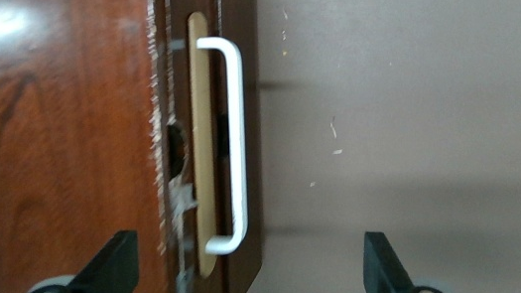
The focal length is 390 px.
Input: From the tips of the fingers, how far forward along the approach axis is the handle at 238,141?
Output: 12.4 centimetres or so.
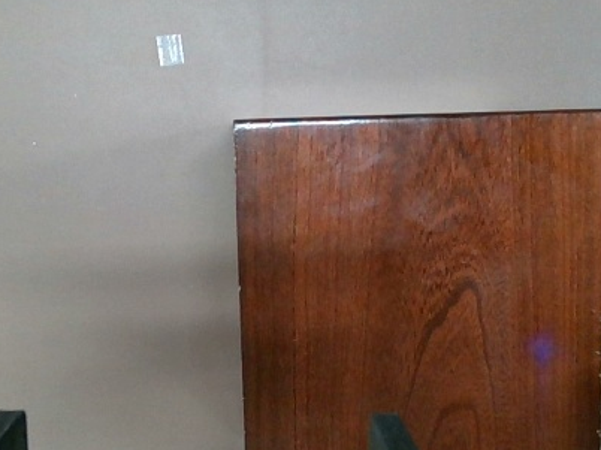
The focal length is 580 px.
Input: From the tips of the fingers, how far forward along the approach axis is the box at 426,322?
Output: 23.1 centimetres or so.
